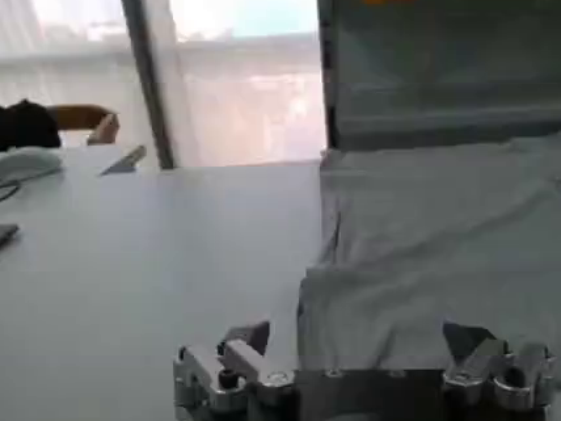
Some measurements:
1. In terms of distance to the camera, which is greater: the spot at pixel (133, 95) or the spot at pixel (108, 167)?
spot at pixel (133, 95)
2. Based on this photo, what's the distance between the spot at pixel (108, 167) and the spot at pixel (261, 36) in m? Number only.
1.12
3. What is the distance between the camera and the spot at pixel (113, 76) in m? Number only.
1.82
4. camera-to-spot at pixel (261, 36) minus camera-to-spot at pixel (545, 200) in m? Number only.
1.24
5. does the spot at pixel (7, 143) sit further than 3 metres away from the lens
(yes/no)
No.
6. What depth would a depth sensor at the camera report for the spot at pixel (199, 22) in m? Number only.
1.68
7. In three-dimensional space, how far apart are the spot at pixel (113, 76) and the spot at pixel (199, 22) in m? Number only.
0.42
